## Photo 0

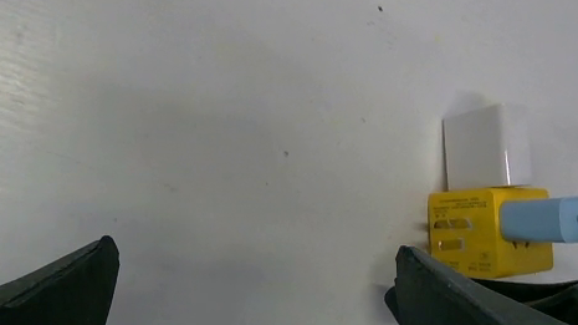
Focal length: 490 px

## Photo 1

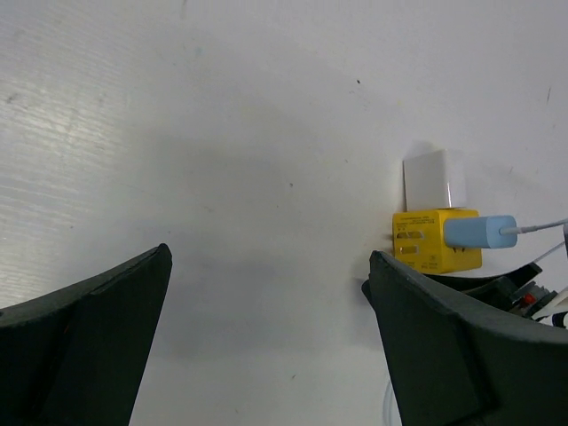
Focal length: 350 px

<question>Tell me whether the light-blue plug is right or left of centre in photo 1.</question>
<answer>right</answer>
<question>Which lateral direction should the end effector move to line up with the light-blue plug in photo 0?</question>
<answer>right</answer>
